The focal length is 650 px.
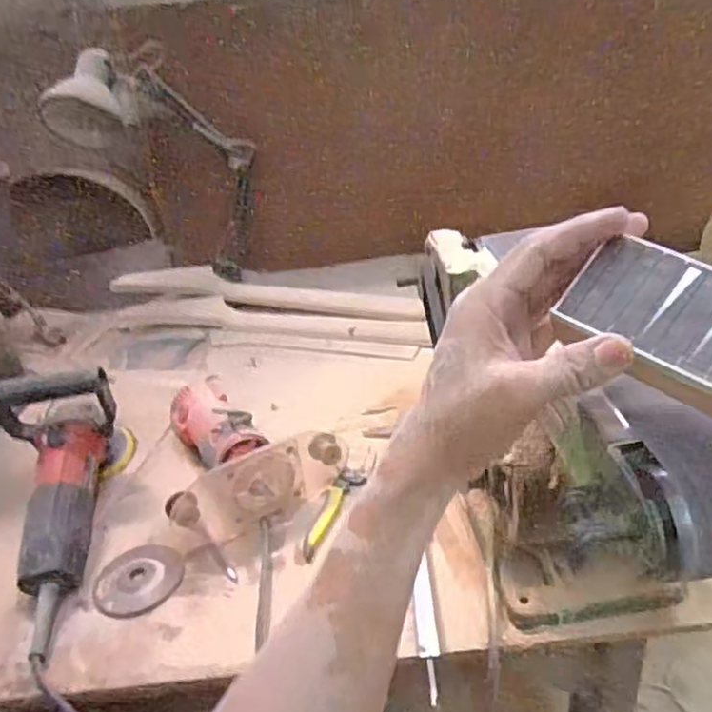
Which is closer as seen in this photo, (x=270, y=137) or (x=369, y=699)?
(x=369, y=699)

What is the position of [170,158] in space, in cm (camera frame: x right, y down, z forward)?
(-31.3, -33.4, 111.4)

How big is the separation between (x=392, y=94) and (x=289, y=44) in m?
0.190

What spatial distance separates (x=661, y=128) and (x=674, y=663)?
102.9 cm

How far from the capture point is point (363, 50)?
1089 millimetres

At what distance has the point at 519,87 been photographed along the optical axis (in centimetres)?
117.0

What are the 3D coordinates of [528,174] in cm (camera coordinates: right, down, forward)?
(33.3, -34.9, 125.7)

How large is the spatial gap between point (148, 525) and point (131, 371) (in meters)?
0.354

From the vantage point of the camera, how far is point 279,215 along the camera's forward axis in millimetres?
1201

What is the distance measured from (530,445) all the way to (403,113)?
2.648 feet

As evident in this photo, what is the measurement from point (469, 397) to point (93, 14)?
1144 millimetres

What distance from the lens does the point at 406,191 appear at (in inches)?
47.99

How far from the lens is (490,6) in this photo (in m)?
1.084

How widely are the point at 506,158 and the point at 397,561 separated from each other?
1054 millimetres

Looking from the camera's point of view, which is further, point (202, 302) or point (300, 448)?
point (202, 302)

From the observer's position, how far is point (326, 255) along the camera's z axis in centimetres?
125.8

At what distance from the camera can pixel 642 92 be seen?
120.0cm

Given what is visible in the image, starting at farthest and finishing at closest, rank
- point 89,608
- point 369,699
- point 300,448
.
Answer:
point 300,448 → point 89,608 → point 369,699

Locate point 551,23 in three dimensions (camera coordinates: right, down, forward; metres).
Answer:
(0.336, -0.571, 1.125)

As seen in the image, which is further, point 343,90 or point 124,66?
point 343,90

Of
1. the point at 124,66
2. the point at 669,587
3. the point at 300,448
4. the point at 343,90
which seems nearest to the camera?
the point at 669,587

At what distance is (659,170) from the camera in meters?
1.269

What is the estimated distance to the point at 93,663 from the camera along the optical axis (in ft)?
1.913
